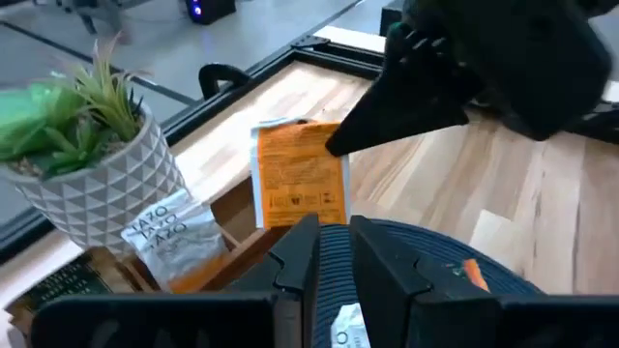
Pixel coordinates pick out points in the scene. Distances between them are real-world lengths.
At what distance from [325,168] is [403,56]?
0.265 feet

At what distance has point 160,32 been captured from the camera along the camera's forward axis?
9.662 feet

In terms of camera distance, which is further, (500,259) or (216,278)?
(500,259)

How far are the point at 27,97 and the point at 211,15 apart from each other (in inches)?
126.01

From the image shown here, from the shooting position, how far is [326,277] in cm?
30.5

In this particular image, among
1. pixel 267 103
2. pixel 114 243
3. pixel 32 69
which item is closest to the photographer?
pixel 114 243

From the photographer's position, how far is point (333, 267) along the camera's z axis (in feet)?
1.03

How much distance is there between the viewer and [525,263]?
0.30 metres

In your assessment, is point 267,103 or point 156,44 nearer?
point 267,103

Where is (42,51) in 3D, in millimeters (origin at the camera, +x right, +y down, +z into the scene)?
(-2243, -1038, 2577)

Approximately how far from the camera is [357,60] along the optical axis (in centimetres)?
61.5

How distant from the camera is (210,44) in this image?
2.71 m

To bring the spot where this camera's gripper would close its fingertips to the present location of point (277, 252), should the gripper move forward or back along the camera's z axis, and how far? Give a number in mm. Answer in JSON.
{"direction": "back", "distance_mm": 35}

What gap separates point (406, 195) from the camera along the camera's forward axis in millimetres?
376

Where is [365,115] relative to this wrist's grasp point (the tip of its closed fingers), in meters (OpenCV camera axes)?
(0.020, -0.054, 0.067)

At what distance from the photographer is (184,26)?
302.8cm

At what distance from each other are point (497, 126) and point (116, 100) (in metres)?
0.48

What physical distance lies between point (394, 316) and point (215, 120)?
49.3cm

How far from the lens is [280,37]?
107.21 inches

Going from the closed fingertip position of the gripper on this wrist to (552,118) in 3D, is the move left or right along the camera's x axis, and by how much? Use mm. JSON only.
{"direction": "right", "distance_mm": 64}

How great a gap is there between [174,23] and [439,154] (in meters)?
3.43

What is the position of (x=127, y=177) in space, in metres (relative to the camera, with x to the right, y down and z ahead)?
(-0.163, 0.001, 0.274)

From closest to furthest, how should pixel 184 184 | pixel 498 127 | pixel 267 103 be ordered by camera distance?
pixel 184 184, pixel 498 127, pixel 267 103

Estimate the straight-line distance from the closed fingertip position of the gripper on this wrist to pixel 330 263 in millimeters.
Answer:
218

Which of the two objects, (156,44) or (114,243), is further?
(156,44)

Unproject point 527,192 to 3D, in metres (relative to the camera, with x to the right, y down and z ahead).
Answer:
(0.256, 0.019, 0.368)

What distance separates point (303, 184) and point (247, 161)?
250 millimetres
